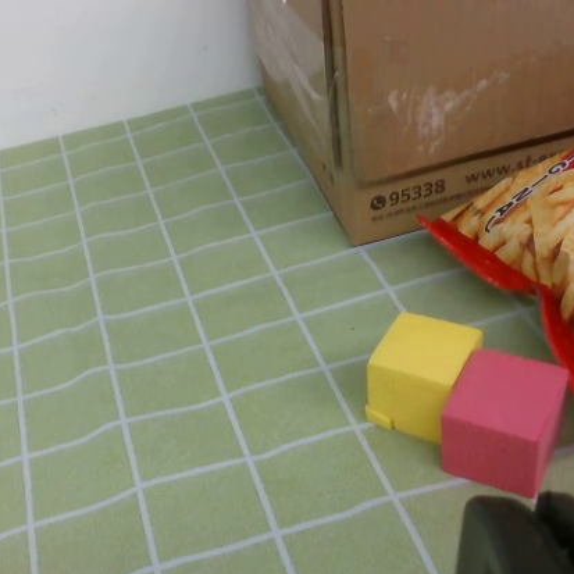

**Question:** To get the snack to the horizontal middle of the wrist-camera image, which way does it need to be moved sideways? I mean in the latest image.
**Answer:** left

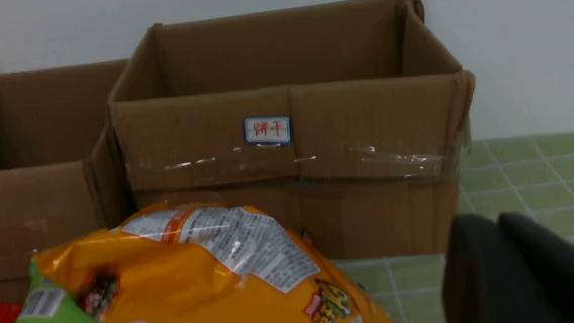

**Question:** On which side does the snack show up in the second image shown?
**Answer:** left

